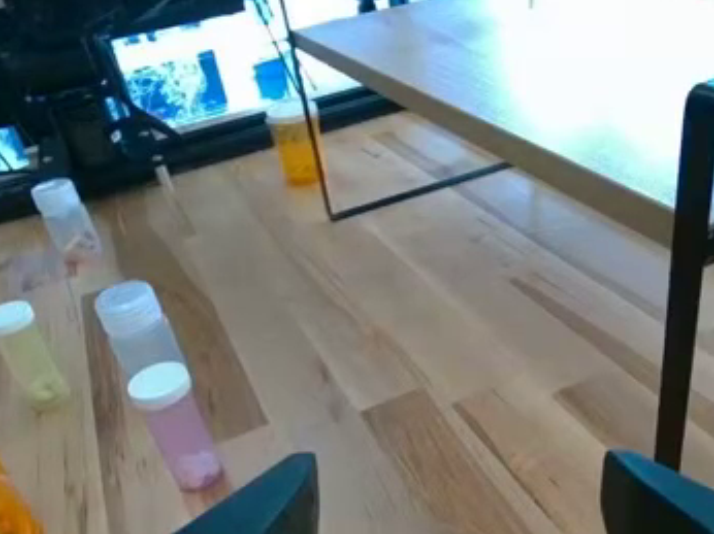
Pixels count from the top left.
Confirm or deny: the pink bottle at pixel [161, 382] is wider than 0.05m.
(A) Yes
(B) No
(B) No

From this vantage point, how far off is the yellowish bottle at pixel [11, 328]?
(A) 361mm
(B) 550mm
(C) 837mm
(A) 361mm

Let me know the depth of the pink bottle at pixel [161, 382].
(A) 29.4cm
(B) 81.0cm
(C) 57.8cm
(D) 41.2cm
(A) 29.4cm

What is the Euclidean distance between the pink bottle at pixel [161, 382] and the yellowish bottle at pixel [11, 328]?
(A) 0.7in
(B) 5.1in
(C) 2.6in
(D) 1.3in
(B) 5.1in

